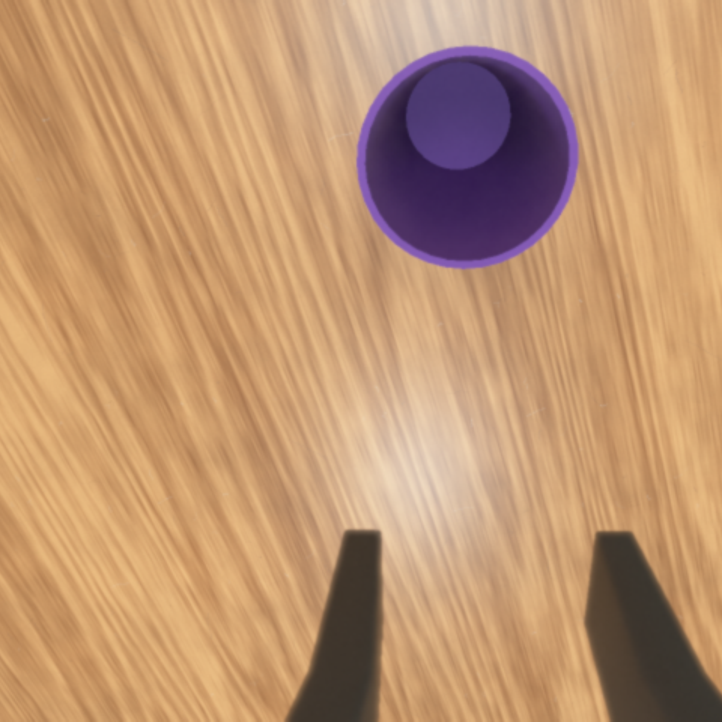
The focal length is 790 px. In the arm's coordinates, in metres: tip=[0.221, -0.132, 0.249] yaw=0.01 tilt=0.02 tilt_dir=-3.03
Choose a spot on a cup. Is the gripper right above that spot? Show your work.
Cup: at (467, 157)
Where the gripper would land: (447, 148)
Offset right in the image: about 0.010 m
Offset up in the image: about -0.004 m
Image right, in the arm's axes = (cos(yaw), sin(yaw)) = (cos(0.01), sin(0.01)) = (1.000, 0.010)
Image up, in the arm's axes = (-sin(yaw), cos(yaw)) = (-0.010, 1.000)
Move = offset right * image right + offset up * image up = 0.010 * (1.000, 0.010) + (-0.004) * (-0.010, 1.000) = (0.010, -0.004) m
Target = tip + move = (0.221, -0.132) + (0.010, -0.004) = (0.231, -0.136) m
Distance to move = sqrt(0.010^2 + (-0.004)^2) = 0.011 m
Lined up (within 0.02 m)? 0.011 < 0.02, so yes
